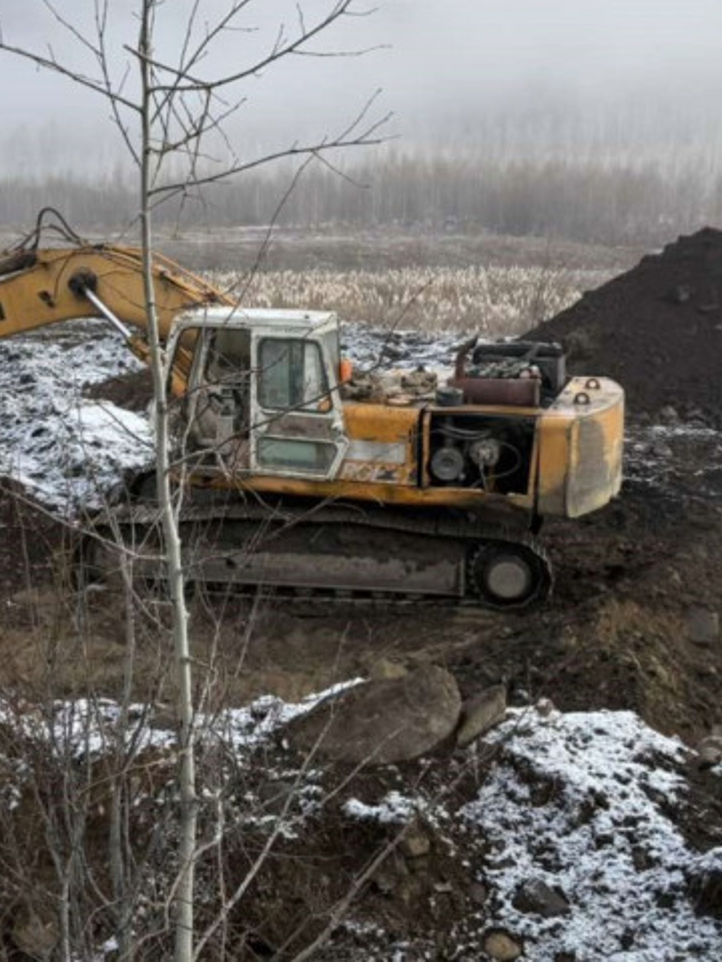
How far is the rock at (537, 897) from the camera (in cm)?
510.2
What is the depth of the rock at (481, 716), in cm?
594.5
